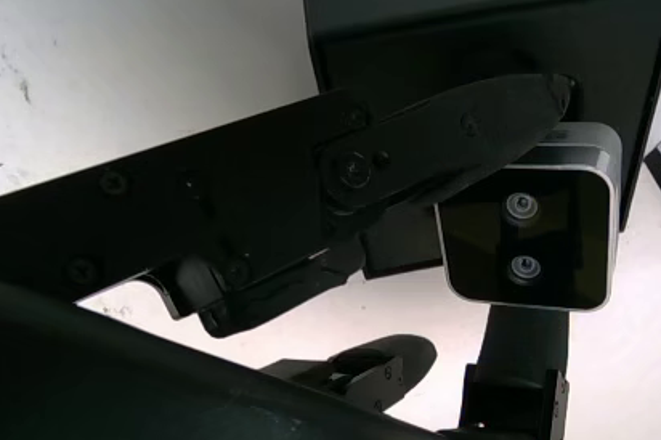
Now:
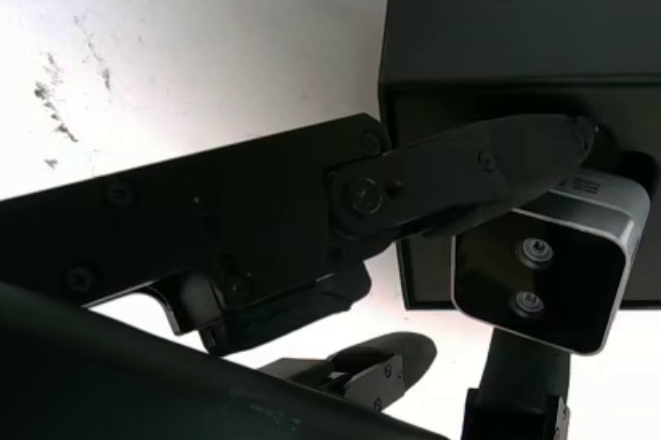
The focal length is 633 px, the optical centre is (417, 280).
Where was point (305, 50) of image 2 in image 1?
[225, 32]
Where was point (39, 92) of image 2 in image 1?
out of view
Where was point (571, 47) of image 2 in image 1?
out of view
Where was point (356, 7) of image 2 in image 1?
out of view
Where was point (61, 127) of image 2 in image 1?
out of view
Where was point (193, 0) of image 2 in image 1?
out of view
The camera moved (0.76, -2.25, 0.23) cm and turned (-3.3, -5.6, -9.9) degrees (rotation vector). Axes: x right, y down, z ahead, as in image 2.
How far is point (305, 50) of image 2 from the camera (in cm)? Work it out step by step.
In image 1: (225, 32)
Lens distortion: small
Corrected for the turn = (225, 32) rotated by (3.3, 5.6, 9.9) degrees = (335, -30)
Shift in y = -30 - 50 = -80 px
Pixels from centre = -30 - 280 = -310 px
Depth = (focal length * move down - pixels from centre * move ahead) / shift = (633 * (-2.25) - (-310) * 0.23) / (-80) = (-1424.25 - (-71.3)) / (-80) = -1352.95 / (-80) = 16.9 cm
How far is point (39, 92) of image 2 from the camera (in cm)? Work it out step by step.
In image 1: out of view, so can't triangulate
Estimated depth: about 18.4 cm
